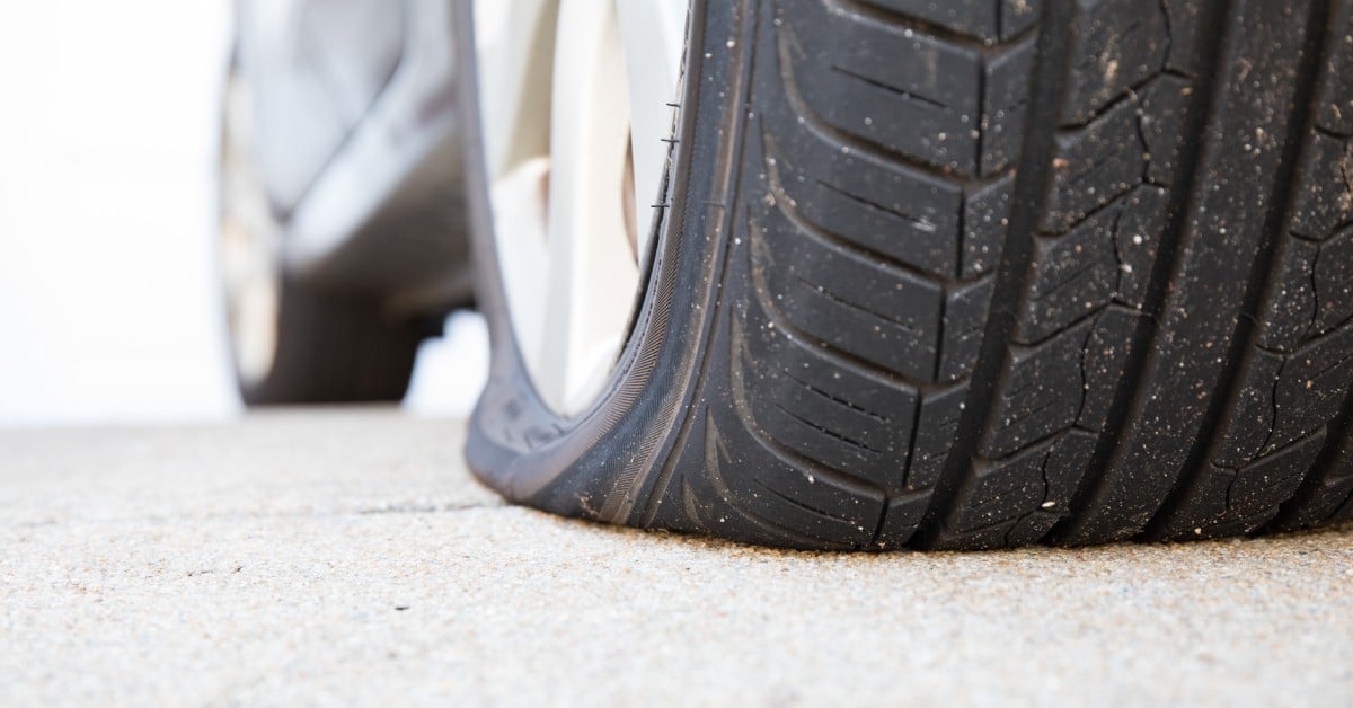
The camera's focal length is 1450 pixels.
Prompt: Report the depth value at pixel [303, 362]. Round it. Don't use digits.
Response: One hundred fifty-six centimetres

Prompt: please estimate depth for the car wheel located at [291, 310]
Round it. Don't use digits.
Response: One hundred fifty centimetres

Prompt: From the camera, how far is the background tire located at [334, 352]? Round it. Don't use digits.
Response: One hundred sixty centimetres

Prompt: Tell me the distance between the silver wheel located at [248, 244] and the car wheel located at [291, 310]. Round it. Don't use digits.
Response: Thirteen centimetres

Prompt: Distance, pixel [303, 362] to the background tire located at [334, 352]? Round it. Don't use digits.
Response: Four centimetres

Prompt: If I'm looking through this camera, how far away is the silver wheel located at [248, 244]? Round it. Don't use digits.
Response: One hundred fifty-eight centimetres

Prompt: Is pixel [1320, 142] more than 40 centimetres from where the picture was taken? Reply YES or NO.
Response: YES

